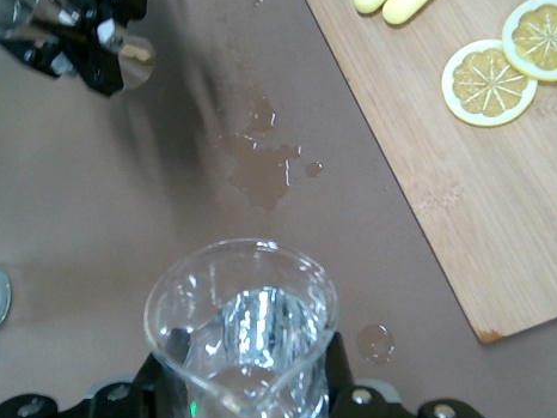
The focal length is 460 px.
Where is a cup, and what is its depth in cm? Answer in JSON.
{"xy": [240, 317], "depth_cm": 16.6}
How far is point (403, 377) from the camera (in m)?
0.31
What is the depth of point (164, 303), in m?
0.17
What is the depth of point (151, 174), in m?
0.43
